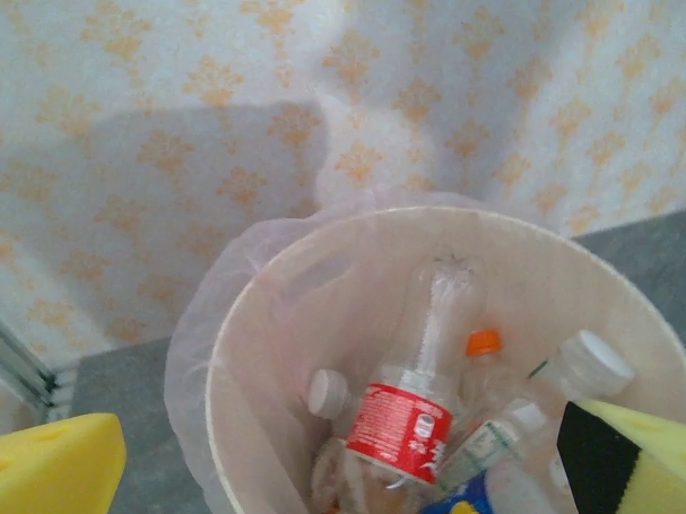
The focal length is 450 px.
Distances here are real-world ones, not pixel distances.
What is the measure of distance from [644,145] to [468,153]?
28.2cm

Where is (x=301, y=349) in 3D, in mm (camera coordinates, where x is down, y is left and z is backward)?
(77, 35, -366)

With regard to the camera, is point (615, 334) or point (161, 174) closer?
point (615, 334)

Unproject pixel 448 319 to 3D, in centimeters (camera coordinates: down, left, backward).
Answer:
(4.5, -7.6, -32.5)

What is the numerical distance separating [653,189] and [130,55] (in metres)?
0.758

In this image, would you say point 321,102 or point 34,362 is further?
point 34,362

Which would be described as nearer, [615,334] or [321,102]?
[615,334]

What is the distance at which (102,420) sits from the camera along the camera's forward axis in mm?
88

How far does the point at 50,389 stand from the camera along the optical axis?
62.4 cm

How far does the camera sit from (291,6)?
414 mm

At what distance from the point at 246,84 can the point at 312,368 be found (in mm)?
289

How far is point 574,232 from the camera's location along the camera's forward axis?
28.64 inches

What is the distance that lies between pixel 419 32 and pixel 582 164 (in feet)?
1.089

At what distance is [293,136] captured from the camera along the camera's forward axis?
499mm

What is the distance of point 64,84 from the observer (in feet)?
1.334

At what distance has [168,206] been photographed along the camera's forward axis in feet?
1.693

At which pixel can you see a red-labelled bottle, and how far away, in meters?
(406,423), 0.276 meters

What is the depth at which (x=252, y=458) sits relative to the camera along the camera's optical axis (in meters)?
0.239
